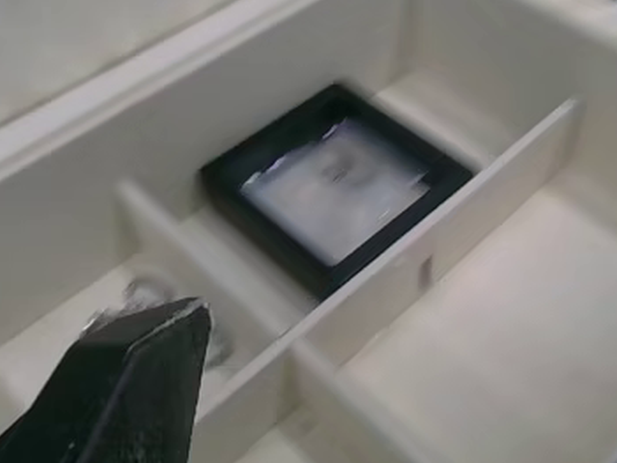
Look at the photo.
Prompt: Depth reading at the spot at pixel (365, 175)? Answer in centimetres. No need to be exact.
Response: 24 cm.

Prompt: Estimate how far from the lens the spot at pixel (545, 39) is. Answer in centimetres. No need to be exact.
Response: 22 cm.

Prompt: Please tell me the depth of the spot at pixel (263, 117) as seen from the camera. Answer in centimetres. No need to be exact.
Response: 24 cm.

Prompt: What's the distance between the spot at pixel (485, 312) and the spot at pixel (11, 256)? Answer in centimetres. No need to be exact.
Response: 14 cm.

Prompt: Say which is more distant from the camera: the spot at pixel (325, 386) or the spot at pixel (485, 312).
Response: The spot at pixel (485, 312).

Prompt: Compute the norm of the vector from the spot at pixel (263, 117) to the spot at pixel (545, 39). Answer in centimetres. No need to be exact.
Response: 10 cm.

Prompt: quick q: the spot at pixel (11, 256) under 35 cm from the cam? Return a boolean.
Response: True

